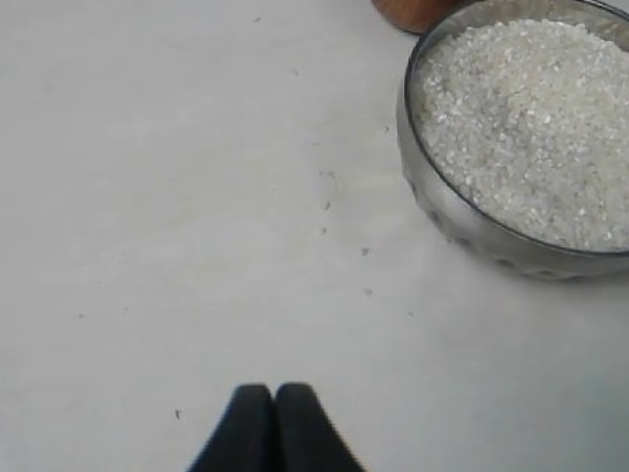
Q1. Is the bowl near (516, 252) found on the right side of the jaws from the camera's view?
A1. Yes

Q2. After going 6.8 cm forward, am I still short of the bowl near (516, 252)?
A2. Yes

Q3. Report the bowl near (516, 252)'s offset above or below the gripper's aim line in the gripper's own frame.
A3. Down by 2.5 cm

